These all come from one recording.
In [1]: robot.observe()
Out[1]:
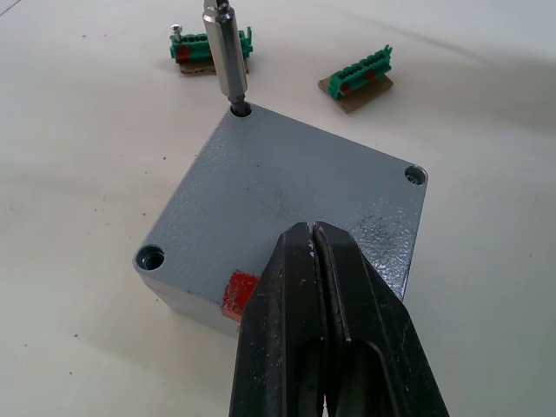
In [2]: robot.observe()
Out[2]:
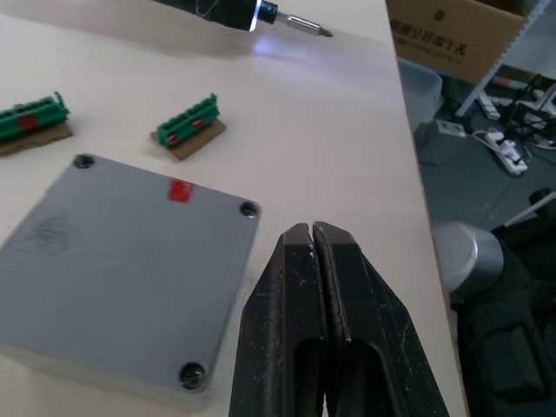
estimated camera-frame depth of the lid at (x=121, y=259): 4.4 inches
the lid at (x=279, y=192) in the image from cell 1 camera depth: 4.3 inches
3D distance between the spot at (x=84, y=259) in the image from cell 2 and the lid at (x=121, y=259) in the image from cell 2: 0.4 inches
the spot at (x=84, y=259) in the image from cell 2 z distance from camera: 4.3 inches
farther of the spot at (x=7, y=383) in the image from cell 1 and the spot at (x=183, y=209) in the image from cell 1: the spot at (x=7, y=383) in the image from cell 1
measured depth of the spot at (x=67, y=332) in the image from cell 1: 5.3 inches
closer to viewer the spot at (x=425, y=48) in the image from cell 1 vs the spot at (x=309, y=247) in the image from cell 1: the spot at (x=309, y=247) in the image from cell 1
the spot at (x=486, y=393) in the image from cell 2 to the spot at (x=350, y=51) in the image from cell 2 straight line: 12.6 inches
